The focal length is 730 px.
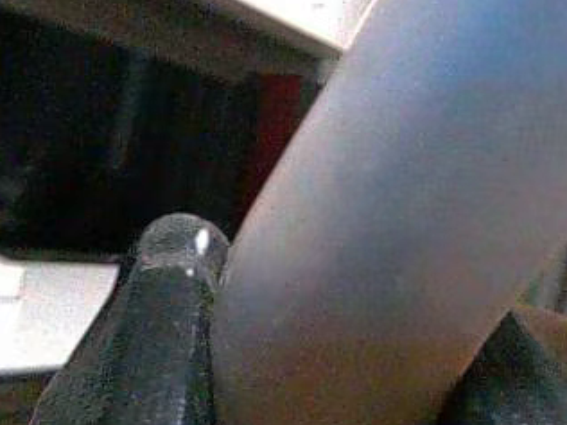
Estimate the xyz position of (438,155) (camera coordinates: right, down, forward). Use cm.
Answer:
(1.2, -0.5, 5.8)

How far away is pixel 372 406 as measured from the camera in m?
0.063

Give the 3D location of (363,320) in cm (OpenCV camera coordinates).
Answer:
(0.6, 0.9, 6.1)

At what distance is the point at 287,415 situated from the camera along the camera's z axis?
64 millimetres

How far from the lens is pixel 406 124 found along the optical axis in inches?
2.30

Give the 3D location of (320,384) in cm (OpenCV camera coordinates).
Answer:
(0.3, 1.5, 6.3)

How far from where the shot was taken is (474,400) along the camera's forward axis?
0.062 m

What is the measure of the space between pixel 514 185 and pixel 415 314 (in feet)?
0.042

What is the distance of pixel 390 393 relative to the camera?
6.3 cm

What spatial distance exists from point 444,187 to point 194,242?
0.029 m

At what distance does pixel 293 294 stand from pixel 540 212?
0.021m

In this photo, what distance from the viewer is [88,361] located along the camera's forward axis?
0.200ft

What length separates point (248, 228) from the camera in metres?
0.068

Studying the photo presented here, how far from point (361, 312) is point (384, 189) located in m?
0.010

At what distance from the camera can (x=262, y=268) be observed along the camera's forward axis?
0.064 m

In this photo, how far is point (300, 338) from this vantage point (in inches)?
2.44
